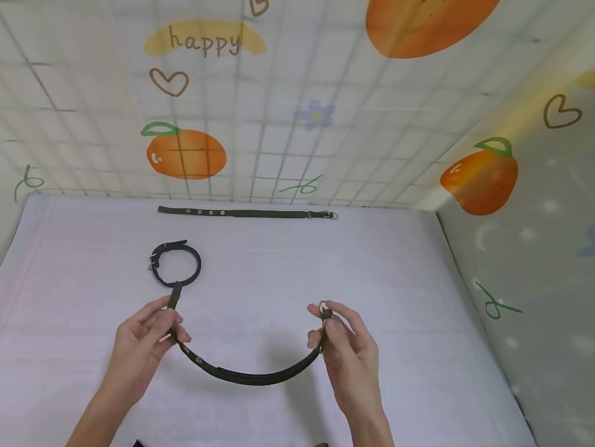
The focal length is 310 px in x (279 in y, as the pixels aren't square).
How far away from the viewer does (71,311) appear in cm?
52.3

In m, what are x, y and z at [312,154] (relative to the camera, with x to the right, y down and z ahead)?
(0.027, -0.151, 0.618)

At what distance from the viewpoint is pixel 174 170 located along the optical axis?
2.051ft

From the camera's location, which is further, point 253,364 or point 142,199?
point 142,199

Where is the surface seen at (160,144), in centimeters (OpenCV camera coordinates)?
(-25.8, -16.6, 55.0)

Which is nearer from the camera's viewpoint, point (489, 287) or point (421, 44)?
point (421, 44)

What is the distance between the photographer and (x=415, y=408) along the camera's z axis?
0.59 metres

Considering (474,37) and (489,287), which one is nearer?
(474,37)

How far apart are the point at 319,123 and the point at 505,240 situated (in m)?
0.41

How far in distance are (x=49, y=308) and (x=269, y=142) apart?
55.0 cm

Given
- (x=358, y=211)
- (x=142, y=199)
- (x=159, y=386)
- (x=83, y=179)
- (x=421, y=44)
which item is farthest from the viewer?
(x=358, y=211)

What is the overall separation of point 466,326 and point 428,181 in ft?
1.13

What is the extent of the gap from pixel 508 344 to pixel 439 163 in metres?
0.40

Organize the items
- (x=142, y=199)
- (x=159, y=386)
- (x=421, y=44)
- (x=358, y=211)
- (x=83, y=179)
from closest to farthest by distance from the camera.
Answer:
(x=421, y=44) < (x=159, y=386) < (x=83, y=179) < (x=142, y=199) < (x=358, y=211)

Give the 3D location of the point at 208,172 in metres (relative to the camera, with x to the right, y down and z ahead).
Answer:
(-0.194, -0.123, 0.649)

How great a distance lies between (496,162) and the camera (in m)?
0.66

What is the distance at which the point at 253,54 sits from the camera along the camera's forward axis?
16.58 inches

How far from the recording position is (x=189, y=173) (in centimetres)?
64.1

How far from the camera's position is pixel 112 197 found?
70.2 cm

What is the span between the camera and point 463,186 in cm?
73.2

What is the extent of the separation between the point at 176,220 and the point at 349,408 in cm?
52.1

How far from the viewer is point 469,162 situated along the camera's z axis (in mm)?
687

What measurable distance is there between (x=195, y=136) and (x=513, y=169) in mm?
586
